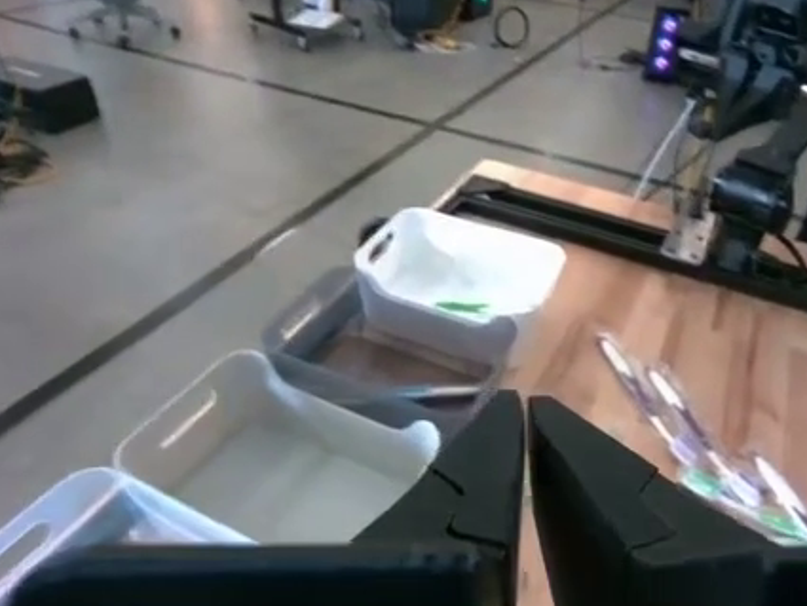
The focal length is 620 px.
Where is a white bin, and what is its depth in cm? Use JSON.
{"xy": [445, 265], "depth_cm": 69.6}
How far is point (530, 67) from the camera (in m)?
3.54
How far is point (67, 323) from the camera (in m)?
1.79
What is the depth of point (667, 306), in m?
0.72
